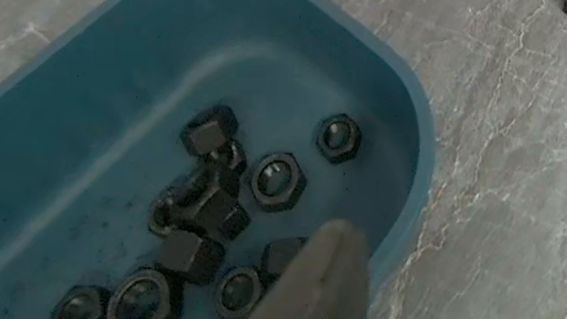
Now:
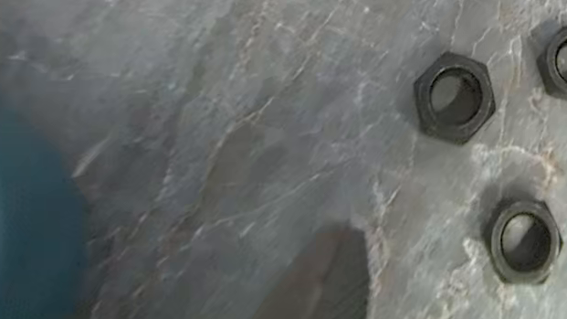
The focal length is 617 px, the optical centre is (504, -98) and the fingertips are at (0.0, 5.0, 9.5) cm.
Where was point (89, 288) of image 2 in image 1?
[420, 220]
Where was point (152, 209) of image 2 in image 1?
[449, 180]
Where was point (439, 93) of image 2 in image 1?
out of view
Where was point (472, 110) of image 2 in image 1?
out of view
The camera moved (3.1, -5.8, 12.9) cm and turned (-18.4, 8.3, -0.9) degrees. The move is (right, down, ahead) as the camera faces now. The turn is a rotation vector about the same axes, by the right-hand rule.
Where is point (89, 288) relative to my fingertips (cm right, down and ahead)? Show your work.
In image 1: (420, 220)
Lens distortion: small
With the camera's turn undone = (420, 220) rotated by (18.4, -8.3, 0.9) degrees = (336, 2)
Disparity in y = 2 − 288 = -286 px
Pixels from centre = 2 − (-98) = 100 px
Depth = (focal length × move down − pixels from centre × move ahead) / disparity = (617 × (-5.8) − 100 × 12.9) / (-286) = (-3578.6 − 1290) / (-286) = -4868.6 / (-286) = 17.0 cm
Right of the camera ≈ -11.5 cm
Down from the camera ≈ 10.0 cm
From the fingertips = (right, down, depth) − fingertips = (-11.5, 10.0, 17.0) − (0.0, 5.0, 9.5) = (-11.5, 5.0, 7.5) cm
Between the fingers? no
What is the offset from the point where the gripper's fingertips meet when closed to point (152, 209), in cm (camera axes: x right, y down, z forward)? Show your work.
In image 1: (449, 180)
Lens distortion: small
With the camera's turn undone = (449, 180) rotated by (18.4, -8.3, 0.9) degrees = (362, -33)
Disparity in y = -33 − 209 = -242 px
Pixels from centre = -33 − (-98) = 65 px
Depth = (focal length × move down − pixels from centre × move ahead) / disparity = (617 × (-5.8) − 65 × 12.9) / (-242) = (-3578.6 − 838.5) / (-242) = -4417.1 / (-242) = 18.3 cm
Right of the camera ≈ -10.5 cm
Down from the camera ≈ 8.6 cm
From the fingertips = (right, down, depth) − fingertips = (-10.5, 8.6, 18.3) − (0.0, 5.0, 9.5) = (-10.5, 3.6, 8.8) cm
Between the fingers? no
